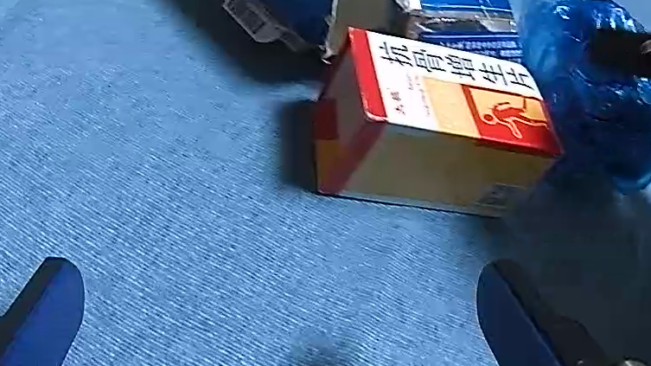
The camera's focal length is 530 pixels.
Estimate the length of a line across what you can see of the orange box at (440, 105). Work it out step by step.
Actual size ≈ 6.0 cm
Edge pixels: (427, 206), (448, 48)
Size in pixels = √((448 - 427)² + (206 - 48)²) = 159 px
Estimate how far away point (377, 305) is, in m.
0.166
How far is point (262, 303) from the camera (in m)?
0.158
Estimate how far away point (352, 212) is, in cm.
18.9
